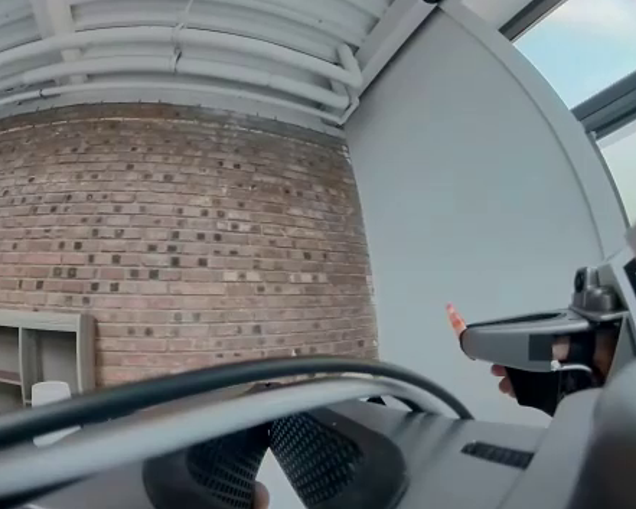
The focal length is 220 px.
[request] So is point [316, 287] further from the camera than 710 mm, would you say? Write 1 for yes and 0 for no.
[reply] 1
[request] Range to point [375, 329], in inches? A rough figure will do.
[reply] approx. 48 in
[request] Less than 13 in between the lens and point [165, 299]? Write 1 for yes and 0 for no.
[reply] 0
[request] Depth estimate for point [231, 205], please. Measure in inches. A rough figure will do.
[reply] approx. 39 in
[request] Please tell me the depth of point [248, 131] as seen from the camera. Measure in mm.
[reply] approx. 1186 mm
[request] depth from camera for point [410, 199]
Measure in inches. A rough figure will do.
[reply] approx. 47 in
